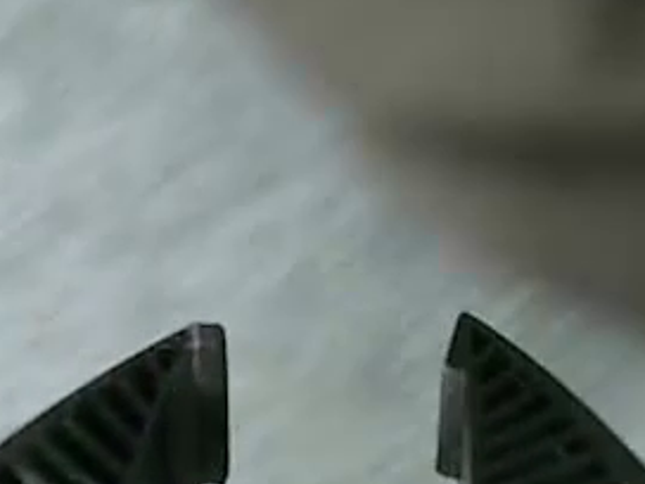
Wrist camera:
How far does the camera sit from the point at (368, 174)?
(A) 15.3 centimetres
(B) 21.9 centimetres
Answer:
B
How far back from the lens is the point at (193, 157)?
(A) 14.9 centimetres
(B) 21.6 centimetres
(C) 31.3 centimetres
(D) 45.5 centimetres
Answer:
B
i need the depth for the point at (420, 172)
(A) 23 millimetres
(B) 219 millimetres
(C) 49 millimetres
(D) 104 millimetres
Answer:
B
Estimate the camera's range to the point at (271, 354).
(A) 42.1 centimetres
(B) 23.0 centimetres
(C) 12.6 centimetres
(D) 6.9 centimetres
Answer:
B
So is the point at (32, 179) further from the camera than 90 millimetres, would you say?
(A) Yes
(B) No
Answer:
A
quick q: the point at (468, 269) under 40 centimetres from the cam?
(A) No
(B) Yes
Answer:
B
